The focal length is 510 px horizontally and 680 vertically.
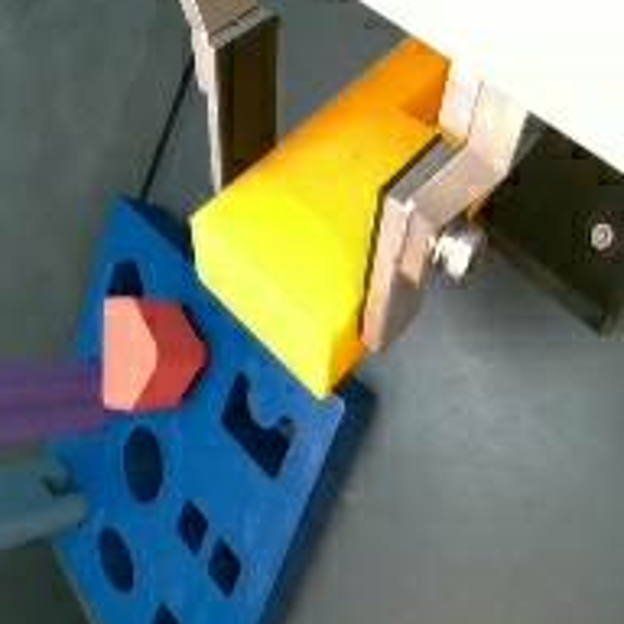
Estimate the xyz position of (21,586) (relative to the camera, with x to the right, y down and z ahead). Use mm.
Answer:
(-281, 199, 461)

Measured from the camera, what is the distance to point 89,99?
0.402m

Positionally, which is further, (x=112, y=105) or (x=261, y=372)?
(x=112, y=105)

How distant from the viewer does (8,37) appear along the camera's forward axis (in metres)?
0.376

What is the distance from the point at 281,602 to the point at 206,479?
8.1cm

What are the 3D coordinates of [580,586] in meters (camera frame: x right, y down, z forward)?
(0.143, 0.110, 0.275)

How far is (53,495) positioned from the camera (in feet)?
1.271

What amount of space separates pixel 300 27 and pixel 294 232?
25.5cm

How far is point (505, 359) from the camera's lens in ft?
0.975

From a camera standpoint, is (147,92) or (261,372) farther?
(147,92)

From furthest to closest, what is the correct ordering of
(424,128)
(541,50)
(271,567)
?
1. (271,567)
2. (424,128)
3. (541,50)

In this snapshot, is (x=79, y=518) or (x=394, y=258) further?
(x=79, y=518)

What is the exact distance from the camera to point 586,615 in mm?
272

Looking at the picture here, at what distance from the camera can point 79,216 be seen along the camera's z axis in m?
0.428

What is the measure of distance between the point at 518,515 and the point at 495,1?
265 mm

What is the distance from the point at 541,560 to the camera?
11.18 inches

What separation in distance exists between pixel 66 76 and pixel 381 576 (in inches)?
14.37

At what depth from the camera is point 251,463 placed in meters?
0.319

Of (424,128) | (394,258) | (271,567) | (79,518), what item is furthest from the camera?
(79,518)

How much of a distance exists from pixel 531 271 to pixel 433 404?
98 mm

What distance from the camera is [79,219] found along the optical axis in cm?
43.0

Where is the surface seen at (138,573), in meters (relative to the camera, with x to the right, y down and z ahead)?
(-0.130, 0.147, 0.366)

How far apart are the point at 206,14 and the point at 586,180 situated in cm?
21.8
